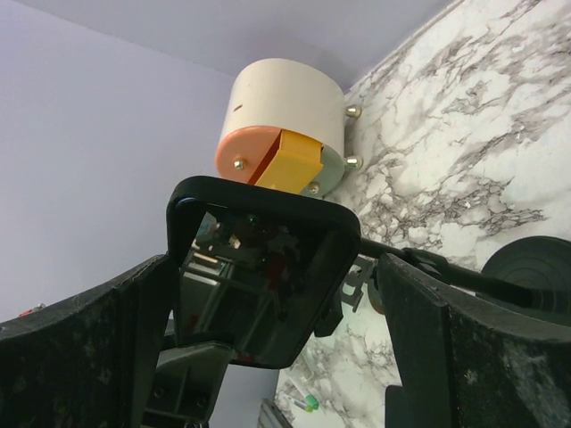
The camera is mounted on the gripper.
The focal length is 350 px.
**Question:** Based on this photo, what's the distance between pixel (496, 90) and the phone seen at (259, 276)?
(a) 39 centimeters
(b) 27 centimeters
**Answer:** (a) 39 centimeters

**Question:** What's farther from the viewpoint: the phone seen at (259, 276) or pixel (193, 47)?
(a) the phone seen at (259, 276)
(b) pixel (193, 47)
**Answer:** (b) pixel (193, 47)

**Question:** Which object, pixel (453, 284) or pixel (496, 90), has more distance to the camera?
(a) pixel (453, 284)
(b) pixel (496, 90)
**Answer:** (b) pixel (496, 90)

**Question:** What is the direct line distance between pixel (193, 47) and pixel (265, 239)?
(a) 153 centimeters
(b) 76 centimeters
(c) 310 centimeters
**Answer:** (b) 76 centimeters

